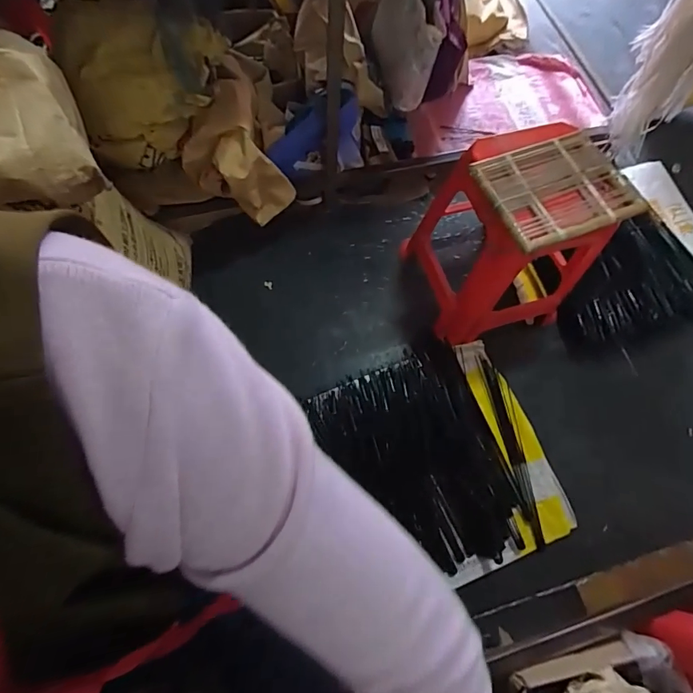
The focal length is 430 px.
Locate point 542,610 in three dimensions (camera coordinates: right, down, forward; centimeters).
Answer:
(45.8, 61.5, 100.5)

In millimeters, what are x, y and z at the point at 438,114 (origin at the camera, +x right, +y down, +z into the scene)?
(328, -823, 1532)

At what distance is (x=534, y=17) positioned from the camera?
1.709 meters

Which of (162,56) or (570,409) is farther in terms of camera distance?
(570,409)

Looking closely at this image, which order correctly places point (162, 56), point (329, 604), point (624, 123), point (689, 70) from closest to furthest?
point (329, 604)
point (162, 56)
point (689, 70)
point (624, 123)

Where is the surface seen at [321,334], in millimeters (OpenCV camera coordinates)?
(-73, -35, 1238)

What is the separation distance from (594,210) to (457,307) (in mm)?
385

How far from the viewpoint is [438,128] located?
1520 millimetres

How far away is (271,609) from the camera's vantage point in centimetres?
21.5

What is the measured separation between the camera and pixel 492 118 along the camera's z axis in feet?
5.114

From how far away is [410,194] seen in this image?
1.399m

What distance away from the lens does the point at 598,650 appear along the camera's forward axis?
0.822m

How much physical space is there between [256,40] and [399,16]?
419 millimetres

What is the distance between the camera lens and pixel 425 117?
1.523m

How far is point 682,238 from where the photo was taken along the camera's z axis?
1.386m

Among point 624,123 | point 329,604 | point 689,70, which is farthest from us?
point 624,123

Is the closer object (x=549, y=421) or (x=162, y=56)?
(x=162, y=56)

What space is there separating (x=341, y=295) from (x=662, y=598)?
105.0cm

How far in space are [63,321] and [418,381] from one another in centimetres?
108.0

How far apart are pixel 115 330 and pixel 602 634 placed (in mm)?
1081

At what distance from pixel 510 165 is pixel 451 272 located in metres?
0.478

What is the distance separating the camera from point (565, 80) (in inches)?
64.24

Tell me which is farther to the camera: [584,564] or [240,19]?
[240,19]
